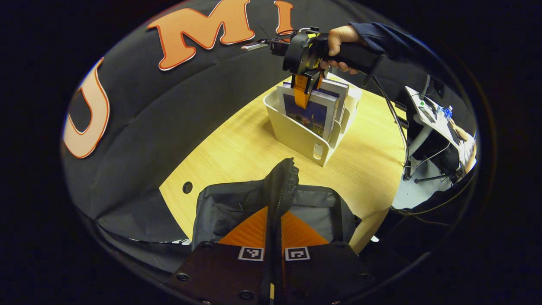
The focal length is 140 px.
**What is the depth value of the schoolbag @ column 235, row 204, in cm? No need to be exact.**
33 cm

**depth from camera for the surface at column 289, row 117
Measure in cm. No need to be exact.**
39 cm

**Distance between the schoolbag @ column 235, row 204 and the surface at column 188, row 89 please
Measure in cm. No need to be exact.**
43 cm

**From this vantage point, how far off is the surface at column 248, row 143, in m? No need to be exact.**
0.53 m

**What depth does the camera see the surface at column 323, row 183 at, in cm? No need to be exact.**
39 cm

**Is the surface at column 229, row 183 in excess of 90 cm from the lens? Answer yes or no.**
no

